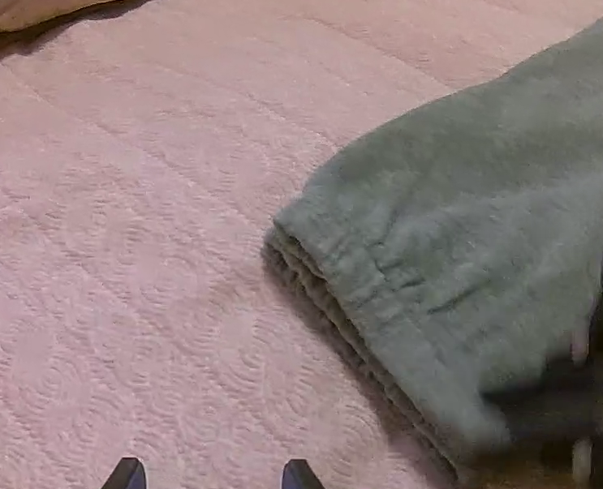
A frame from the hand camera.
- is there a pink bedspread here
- Yep
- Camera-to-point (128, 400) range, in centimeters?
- About 21.9 centimetres
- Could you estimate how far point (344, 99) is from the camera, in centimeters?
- About 36.2 centimetres
